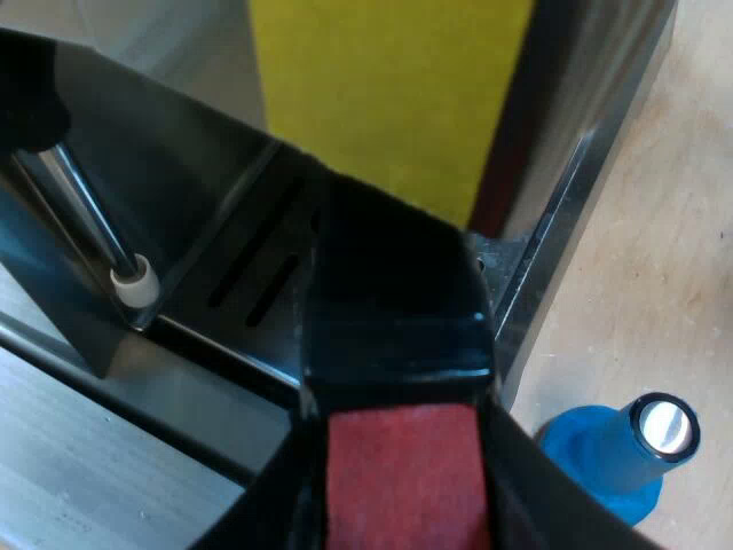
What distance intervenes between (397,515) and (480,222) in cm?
3.9

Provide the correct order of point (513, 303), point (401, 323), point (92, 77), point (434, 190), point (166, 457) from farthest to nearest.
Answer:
point (513, 303) → point (166, 457) → point (92, 77) → point (401, 323) → point (434, 190)

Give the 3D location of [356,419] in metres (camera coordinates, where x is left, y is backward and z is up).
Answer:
(0.002, -0.089, -0.016)

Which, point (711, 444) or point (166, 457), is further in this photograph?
point (711, 444)

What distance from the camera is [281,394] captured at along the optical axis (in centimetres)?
24.3

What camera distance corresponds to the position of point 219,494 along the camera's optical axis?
0.230 metres

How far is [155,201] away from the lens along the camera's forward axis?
225 mm

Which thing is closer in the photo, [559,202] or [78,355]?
[78,355]

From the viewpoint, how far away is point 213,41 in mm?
63

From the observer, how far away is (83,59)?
168 mm

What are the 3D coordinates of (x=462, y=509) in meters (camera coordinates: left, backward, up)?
(-0.011, -0.085, -0.027)

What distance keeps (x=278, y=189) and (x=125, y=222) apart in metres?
0.080

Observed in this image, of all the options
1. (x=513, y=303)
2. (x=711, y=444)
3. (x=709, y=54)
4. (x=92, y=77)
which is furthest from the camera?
(x=709, y=54)

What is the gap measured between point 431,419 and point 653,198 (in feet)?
1.033

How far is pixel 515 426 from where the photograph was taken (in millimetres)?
102

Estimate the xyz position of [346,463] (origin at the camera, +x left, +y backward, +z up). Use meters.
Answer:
(0.004, -0.087, -0.021)

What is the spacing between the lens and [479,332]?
9.2 cm

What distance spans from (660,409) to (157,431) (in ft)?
0.561

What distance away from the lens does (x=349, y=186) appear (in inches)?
4.15

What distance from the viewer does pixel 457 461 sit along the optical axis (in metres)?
0.088

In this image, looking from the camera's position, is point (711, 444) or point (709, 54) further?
point (709, 54)

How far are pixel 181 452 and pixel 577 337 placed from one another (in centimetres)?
18.5

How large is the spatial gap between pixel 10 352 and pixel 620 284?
266 mm
